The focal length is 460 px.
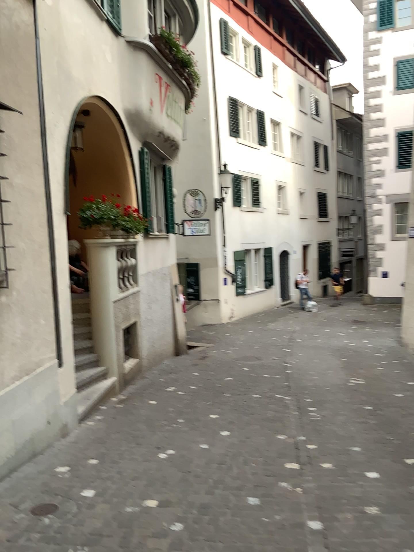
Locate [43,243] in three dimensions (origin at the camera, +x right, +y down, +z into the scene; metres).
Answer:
(-1.61, -0.30, 4.52)

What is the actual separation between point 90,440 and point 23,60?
3.61 metres

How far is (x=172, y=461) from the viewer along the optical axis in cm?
404

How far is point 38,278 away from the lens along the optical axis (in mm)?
4422

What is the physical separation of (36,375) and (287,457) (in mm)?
2416

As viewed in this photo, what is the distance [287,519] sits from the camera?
306cm

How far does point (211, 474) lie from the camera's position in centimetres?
378

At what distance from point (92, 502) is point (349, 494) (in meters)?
1.88

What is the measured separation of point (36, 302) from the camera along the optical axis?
4367 mm

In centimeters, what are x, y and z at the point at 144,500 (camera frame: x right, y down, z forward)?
(-46, 162, 331)

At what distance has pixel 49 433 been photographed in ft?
14.7

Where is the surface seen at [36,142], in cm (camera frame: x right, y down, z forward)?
(-159, -123, 428)

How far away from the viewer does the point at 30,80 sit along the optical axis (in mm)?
4203

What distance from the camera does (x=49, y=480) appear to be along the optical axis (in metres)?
3.64

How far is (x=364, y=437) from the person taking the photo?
15.0ft
